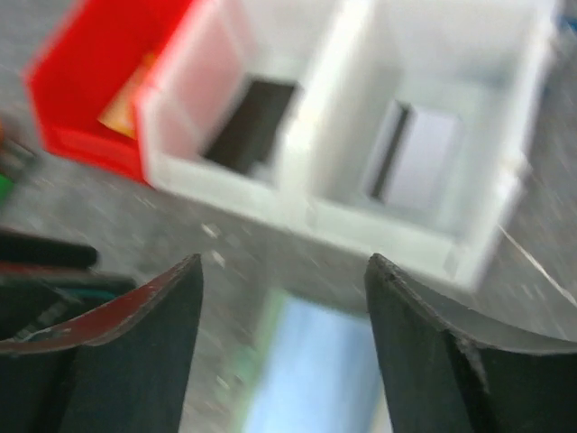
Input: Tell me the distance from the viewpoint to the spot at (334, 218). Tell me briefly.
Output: Around 0.249 meters.
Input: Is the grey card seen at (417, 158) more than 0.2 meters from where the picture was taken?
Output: Yes.
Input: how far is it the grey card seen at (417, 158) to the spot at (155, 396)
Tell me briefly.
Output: 0.255 meters
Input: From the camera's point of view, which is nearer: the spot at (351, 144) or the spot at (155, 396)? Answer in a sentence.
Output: That's the spot at (155, 396).
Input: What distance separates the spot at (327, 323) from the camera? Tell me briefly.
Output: 0.261 meters or so.
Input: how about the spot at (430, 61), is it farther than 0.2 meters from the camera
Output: Yes.
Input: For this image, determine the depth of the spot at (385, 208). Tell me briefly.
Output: Roughly 0.285 meters.
